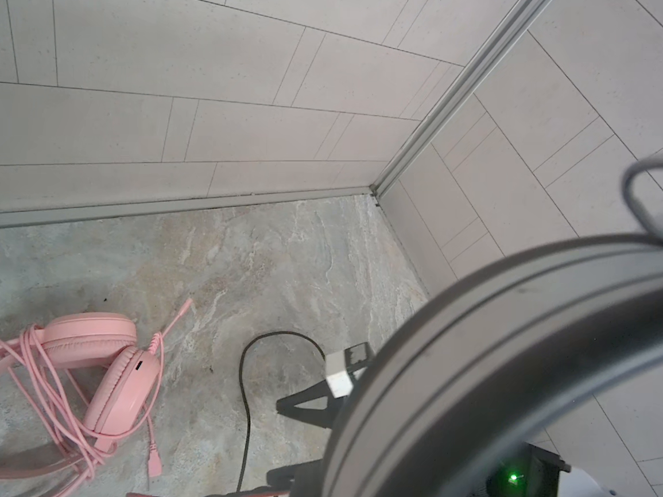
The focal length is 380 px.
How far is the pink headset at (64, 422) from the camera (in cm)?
41.0
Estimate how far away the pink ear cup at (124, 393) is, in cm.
39.5
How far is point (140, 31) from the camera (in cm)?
44.7
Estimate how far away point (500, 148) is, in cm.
76.8
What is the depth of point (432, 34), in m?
0.656
